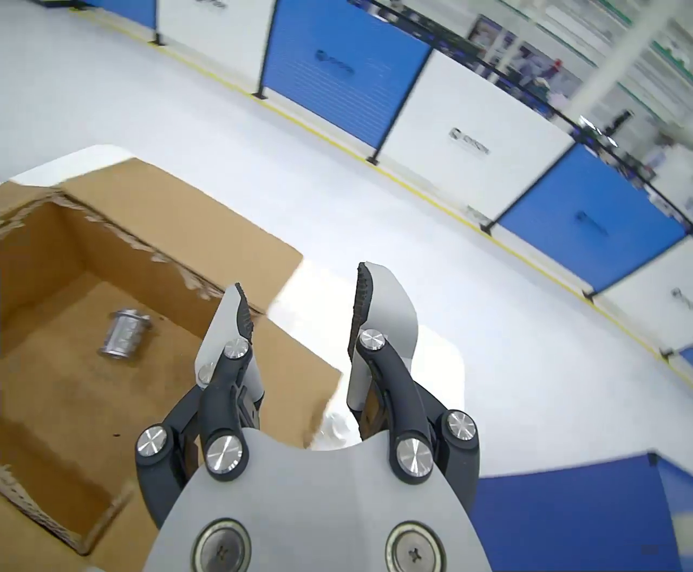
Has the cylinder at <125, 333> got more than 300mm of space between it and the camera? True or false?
True
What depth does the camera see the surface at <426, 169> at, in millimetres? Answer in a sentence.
The z-distance from the camera to the surface at <426, 169> is 2633mm.
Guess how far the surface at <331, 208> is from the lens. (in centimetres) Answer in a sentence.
The z-distance from the camera to the surface at <331, 208> is 195.8cm.
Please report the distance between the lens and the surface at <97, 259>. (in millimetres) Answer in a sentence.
The estimated depth of the surface at <97, 259> from the camera is 366mm.
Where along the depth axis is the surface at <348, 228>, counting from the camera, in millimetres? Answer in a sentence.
The camera sees the surface at <348, 228> at a depth of 1884mm.
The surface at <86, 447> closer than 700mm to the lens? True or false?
True
